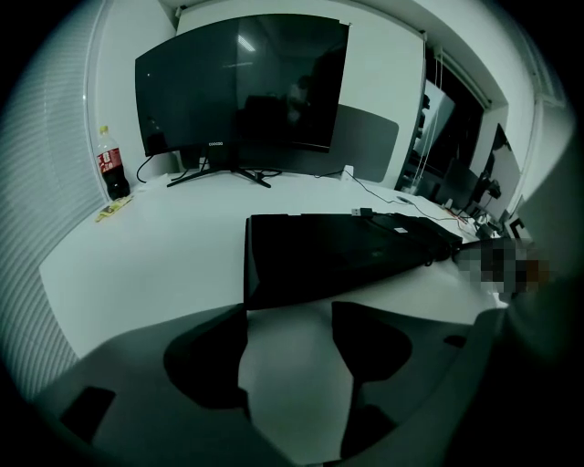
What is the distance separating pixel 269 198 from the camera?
0.953 ft

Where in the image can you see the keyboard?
(338, 252)

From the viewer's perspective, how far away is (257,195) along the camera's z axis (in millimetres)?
296

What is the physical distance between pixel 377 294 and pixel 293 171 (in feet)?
1.52

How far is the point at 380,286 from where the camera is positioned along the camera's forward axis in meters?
0.14

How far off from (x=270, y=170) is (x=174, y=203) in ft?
1.11

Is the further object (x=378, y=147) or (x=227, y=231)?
(x=378, y=147)

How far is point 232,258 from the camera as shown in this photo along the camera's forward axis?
6.08 inches

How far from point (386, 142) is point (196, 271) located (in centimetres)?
62.3

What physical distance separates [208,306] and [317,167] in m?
0.50

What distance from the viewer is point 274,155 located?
436mm

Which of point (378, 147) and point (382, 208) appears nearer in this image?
point (382, 208)

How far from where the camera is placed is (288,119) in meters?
0.28

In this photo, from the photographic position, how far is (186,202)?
0.837ft

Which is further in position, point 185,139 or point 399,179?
point 399,179

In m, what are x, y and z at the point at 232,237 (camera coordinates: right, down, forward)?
(-0.083, 0.004, 0.183)

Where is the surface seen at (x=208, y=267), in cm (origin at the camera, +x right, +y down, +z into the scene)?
(-9.5, 3.7, 14.0)

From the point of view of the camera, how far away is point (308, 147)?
1.061 feet
